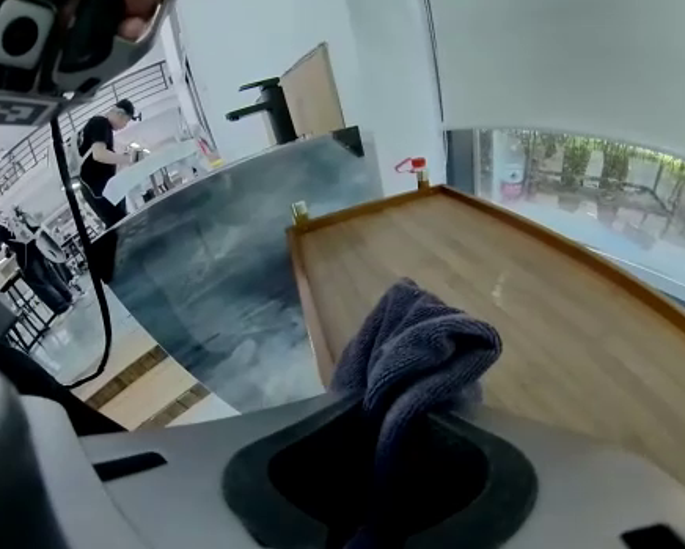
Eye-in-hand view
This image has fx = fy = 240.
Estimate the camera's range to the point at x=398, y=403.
0.081 m.
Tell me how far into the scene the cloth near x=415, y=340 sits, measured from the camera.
0.088 m.
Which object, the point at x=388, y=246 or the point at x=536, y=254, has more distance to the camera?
The point at x=388, y=246.
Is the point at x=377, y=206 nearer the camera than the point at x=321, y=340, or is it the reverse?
The point at x=321, y=340.
